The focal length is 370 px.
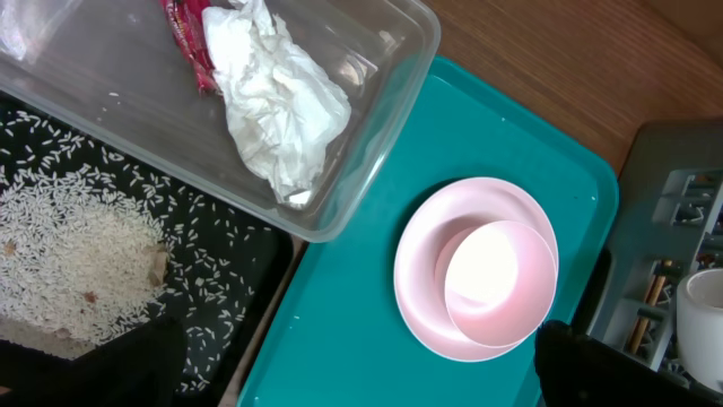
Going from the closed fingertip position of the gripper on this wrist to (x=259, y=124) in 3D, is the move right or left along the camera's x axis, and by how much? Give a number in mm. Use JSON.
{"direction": "left", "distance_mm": 82}

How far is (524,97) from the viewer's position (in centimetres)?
40.1

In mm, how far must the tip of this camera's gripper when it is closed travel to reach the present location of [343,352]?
287

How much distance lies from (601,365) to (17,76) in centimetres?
39.5

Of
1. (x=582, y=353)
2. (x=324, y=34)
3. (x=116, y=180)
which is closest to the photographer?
(x=582, y=353)

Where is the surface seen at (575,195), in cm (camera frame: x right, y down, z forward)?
(24.4, -1.1, 42.0)

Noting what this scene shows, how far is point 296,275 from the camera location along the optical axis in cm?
33.4

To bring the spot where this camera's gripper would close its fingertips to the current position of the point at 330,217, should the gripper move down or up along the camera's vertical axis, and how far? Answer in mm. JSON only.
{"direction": "up", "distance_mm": 24}

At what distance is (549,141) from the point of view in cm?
40.4

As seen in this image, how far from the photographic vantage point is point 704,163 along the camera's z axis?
36.1 centimetres

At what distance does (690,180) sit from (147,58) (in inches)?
20.69

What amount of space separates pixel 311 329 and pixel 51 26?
1.088 feet

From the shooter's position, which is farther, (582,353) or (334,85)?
(334,85)

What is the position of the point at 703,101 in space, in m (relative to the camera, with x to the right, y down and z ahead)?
(0.438, -0.134, 0.468)

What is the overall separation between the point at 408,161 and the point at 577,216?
218mm

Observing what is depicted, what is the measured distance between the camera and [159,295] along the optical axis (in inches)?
12.43

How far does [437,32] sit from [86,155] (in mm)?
294

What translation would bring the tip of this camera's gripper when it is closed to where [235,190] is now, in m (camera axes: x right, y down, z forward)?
(-0.107, -0.046, 0.216)

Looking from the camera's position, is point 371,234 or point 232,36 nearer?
point 232,36

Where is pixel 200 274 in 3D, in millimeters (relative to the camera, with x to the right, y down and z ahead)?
(-144, 61, 324)

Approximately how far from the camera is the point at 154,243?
1.026ft

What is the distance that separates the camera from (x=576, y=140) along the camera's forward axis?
42.1 cm

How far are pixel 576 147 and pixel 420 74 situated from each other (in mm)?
244

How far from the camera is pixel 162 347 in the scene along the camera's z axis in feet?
0.274

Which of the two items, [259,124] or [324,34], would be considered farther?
[324,34]

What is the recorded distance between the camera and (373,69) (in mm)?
350

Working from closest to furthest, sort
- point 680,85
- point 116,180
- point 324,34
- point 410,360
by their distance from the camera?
point 116,180 → point 324,34 → point 410,360 → point 680,85
